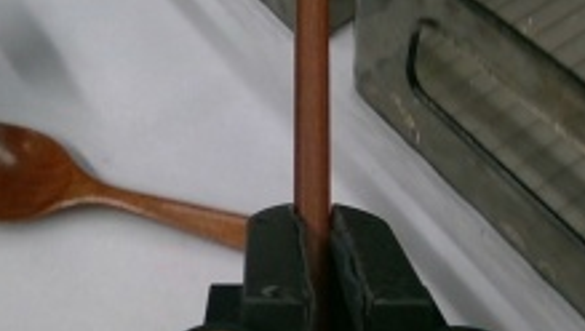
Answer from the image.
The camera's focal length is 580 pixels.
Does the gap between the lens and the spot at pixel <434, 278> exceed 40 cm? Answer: no
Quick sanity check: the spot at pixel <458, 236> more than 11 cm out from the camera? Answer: yes
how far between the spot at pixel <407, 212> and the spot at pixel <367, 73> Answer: approx. 5.3 cm
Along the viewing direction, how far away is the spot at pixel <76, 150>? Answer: approx. 23.4 cm
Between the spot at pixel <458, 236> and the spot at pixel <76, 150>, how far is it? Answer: approx. 15.2 cm
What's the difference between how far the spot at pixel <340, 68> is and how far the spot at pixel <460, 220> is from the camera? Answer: approx. 4.2 cm
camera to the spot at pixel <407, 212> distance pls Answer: approx. 20.6 cm
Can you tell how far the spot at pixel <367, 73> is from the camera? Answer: approx. 21.9 cm
